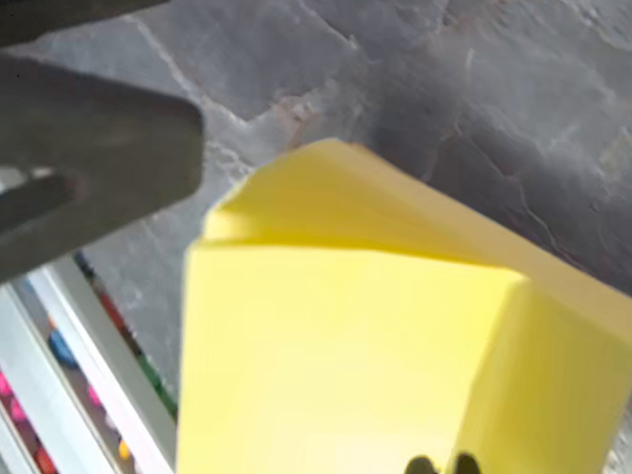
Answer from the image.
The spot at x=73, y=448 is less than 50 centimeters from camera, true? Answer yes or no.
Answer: yes
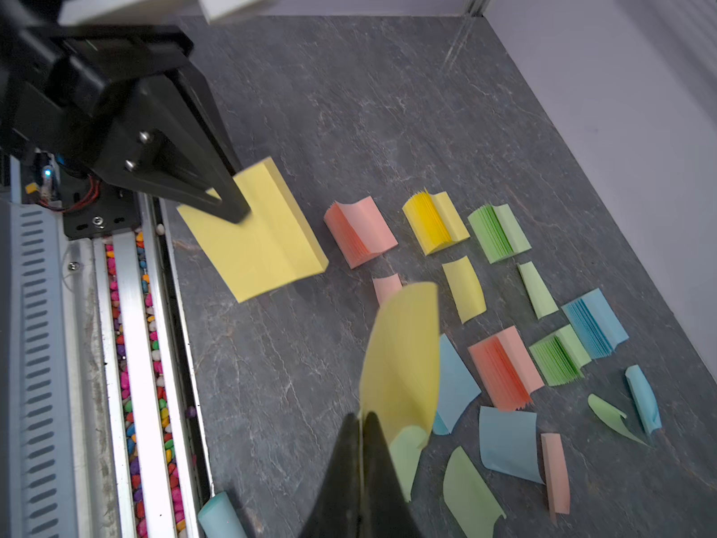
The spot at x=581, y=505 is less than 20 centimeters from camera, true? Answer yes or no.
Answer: no
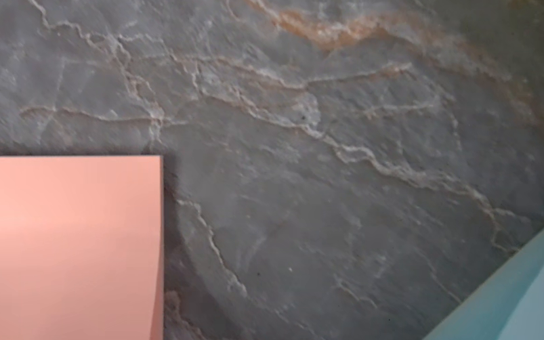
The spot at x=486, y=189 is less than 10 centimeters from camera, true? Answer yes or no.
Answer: no
